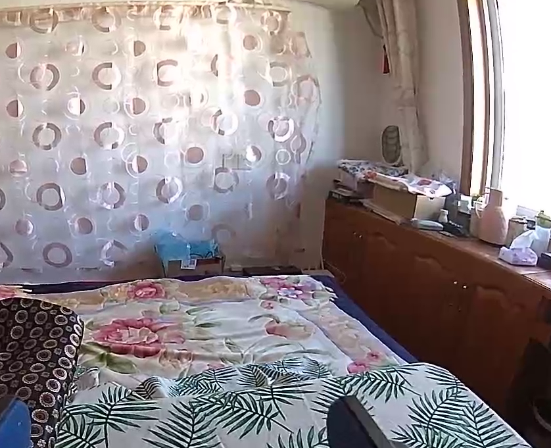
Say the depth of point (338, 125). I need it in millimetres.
~2274mm.

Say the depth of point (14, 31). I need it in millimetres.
~1493mm.

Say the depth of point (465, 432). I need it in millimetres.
~395mm.

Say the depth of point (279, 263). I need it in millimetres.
~2264mm.

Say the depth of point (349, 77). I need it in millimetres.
~2255mm.

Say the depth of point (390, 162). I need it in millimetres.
~2311mm.

